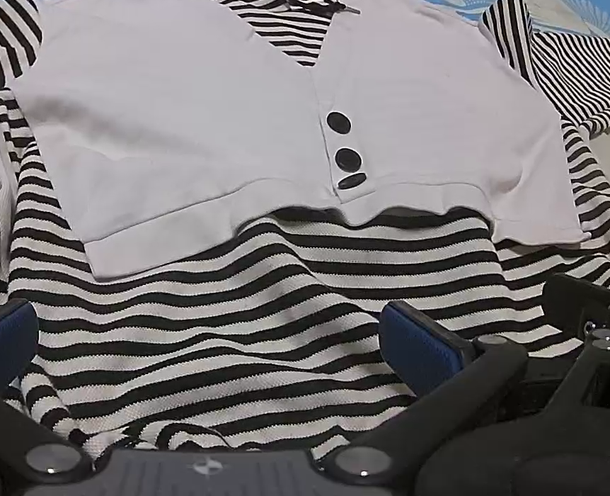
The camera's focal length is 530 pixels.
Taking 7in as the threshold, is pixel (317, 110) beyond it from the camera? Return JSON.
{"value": true}

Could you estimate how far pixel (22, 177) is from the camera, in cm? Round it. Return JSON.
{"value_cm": 29}

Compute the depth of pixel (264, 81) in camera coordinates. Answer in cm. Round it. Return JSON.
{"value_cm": 42}

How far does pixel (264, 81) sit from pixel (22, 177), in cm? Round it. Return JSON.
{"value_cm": 22}

